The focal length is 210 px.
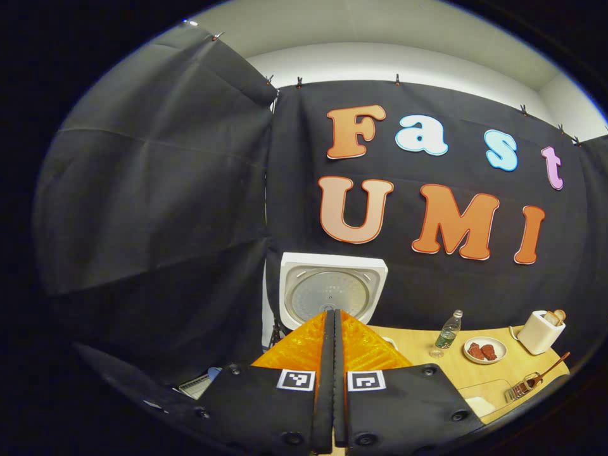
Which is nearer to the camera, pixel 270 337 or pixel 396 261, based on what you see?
pixel 396 261

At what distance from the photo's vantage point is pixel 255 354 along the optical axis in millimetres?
977

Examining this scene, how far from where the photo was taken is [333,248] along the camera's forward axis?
0.908m

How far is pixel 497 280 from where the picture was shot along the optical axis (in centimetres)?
55.9

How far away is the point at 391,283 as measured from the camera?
0.791 metres

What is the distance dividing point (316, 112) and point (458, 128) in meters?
0.707

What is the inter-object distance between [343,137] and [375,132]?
0.152 meters

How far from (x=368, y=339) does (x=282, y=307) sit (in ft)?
1.277

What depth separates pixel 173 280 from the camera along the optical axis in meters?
0.533

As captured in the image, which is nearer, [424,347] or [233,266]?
[424,347]

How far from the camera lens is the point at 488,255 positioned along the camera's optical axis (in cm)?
58.5

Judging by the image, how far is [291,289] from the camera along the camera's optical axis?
431mm

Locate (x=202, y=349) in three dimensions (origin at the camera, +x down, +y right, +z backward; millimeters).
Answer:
(558, -444, -617)

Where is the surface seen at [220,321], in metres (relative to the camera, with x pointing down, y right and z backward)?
(0.447, -0.377, -0.736)

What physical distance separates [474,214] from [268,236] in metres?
0.981

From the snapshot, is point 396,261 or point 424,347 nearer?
point 424,347

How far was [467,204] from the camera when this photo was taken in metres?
0.625

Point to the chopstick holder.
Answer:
(519,389)
